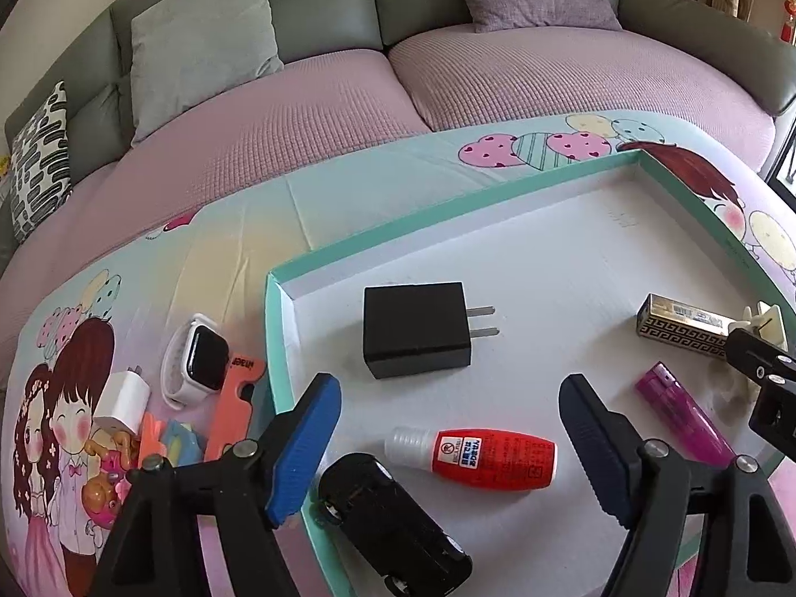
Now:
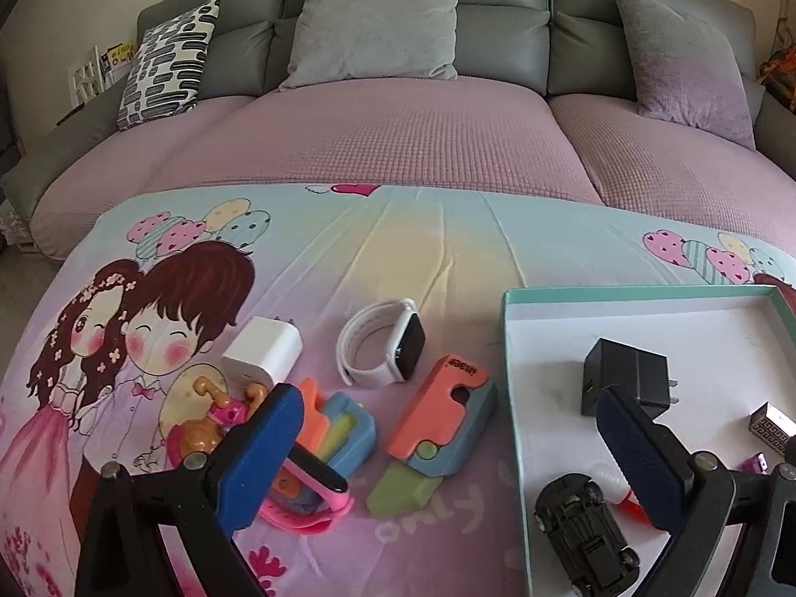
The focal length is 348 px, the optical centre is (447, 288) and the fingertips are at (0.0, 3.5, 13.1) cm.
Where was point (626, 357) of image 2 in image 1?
[398, 301]
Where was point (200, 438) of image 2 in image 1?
[95, 490]
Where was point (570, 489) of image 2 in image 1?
[348, 474]
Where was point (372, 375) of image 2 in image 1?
[184, 395]
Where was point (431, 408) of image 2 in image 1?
[225, 413]
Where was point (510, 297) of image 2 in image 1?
[274, 278]
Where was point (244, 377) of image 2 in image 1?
[112, 429]
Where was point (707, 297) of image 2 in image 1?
[543, 188]
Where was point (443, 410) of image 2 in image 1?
[233, 412]
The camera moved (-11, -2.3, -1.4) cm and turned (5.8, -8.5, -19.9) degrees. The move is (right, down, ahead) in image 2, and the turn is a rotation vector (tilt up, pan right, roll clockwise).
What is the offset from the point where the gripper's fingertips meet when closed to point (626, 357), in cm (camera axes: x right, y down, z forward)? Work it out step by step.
Match in image 1: (398, 301)
Lens distortion: too large to triangulate
Depth: about 18.7 cm
Right of the camera: about 10.8 cm
Down from the camera: about 4.2 cm
Offset = (right, down, depth) - fingertips = (10.8, 4.2, 18.7) - (0.0, 3.5, 13.1) = (10.8, 0.7, 5.6) cm
Between the fingers? no
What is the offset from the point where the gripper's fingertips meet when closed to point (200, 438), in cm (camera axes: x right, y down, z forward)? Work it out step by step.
Match in image 1: (95, 490)
Lens distortion: too large to triangulate
Depth: about 14.0 cm
Right of the camera: about -13.3 cm
Down from the camera: about 8.1 cm
Offset = (right, down, depth) - fingertips = (-13.3, 8.1, 14.0) - (0.0, 3.5, 13.1) = (-13.3, 4.6, 0.9) cm
Between the fingers? no
